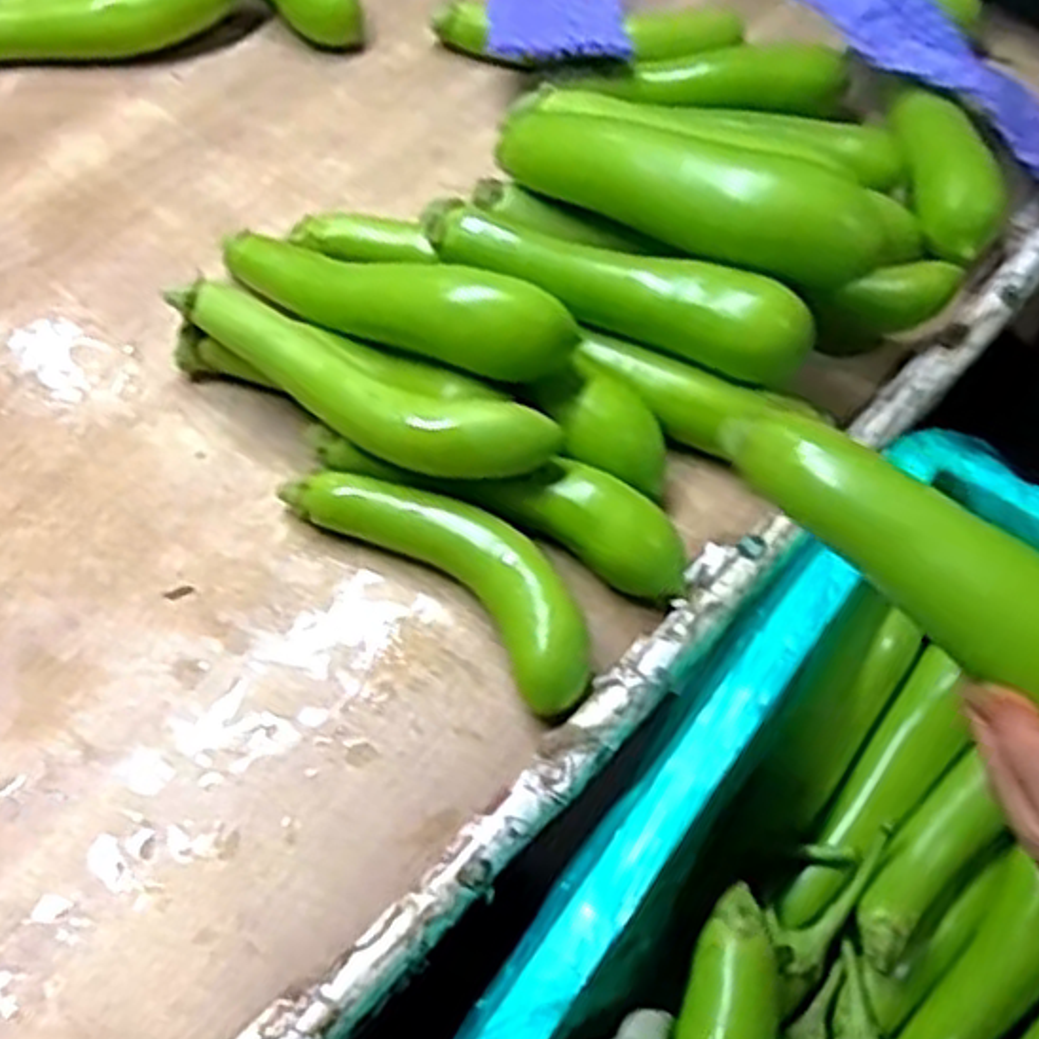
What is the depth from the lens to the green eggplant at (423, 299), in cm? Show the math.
Edge pixels: (223, 243), (576, 351)
Actual span across the line of sight ≈ 21.0 cm
Span in the image = √((576 − 223)² + (351 − 243)²) = 369 px
Focal length ≈ 1150 px
Distance = focal length × actual span / span in the image = 1150 × 21.0 / 369 = 65.4 cm
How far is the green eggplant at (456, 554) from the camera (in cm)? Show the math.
Edge pixels: (306, 474), (579, 704)
Actual span across the line of sight ≈ 19.5 cm
Span in the image = √((579 − 306)² + (704 − 474)²) = 357 px
Distance = focal length × actual span / span in the image = 1150 × 19.5 / 357 = 62.8 cm
